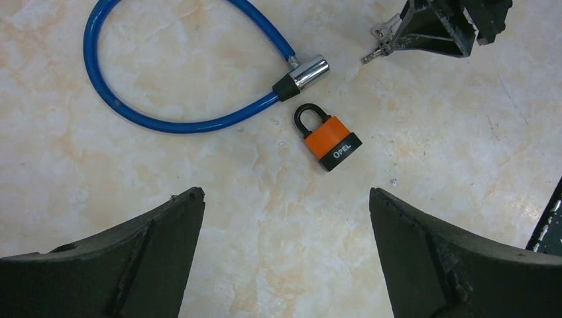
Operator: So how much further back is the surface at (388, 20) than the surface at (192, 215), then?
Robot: ~189 mm
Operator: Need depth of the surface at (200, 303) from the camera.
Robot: ~295 mm
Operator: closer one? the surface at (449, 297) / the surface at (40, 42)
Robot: the surface at (449, 297)
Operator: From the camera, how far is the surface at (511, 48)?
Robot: ~327 mm
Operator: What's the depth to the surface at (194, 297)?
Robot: ~295 mm
